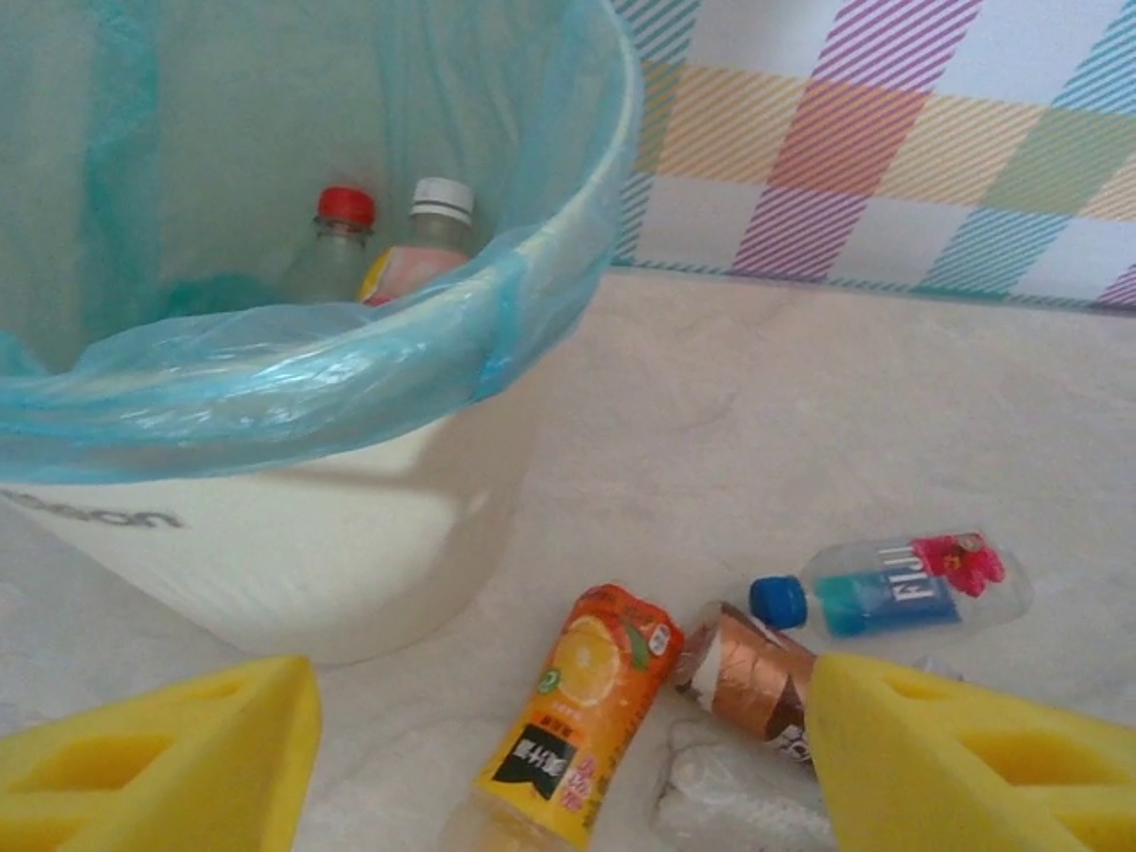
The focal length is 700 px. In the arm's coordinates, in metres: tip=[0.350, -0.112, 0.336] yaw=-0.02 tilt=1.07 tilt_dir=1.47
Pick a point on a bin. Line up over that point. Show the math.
Bin: at (355, 535)
Going straight down, the gripper lands: below the picture
Error right in the picture ~ -0.051 m
Error up in the picture ~ 0.078 m
Picture right, in the arm's axes = (cos(yaw), sin(yaw)) = (cos(-0.02), sin(-0.02)) = (1.000, -0.020)
Picture up, in the arm's axes = (-sin(yaw), cos(yaw)) = (0.020, 1.000)
Move = error right * picture right + error up * picture up = -0.051 * (1.000, -0.020) + 0.078 * (0.020, 1.000) = (-0.049, 0.079) m
New position = tip + move = (0.350, -0.112) + (-0.049, 0.079) = (0.301, -0.033) m
Distance to move = sqrt((-0.049)**2 + 0.079**2) = 0.093 m
Lined up before moving (within 0.02 m)? 0.093 >= 0.02, so no
